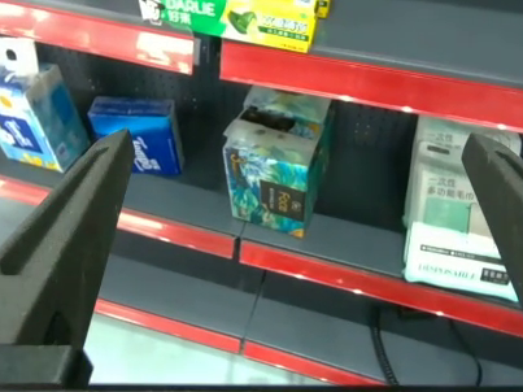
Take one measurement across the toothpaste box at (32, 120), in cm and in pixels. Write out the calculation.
Actual size ≈ 19.0 cm
Edge pixels: (6, 68), (57, 170)
Size in the image = √((57 - 6)² + (170 - 68)²) = 114 px
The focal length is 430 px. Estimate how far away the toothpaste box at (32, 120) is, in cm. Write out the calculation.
Depth = focal length · actual size / size in the image = 430 · 19.0 / 114 = 71.7 cm
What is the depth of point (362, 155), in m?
0.861
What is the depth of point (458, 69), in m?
0.396
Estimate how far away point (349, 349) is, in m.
0.928
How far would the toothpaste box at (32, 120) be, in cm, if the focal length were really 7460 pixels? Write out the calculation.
Depth = focal length · actual size / size in the image = 7460 · 19.0 / 114 = 1243.3 cm
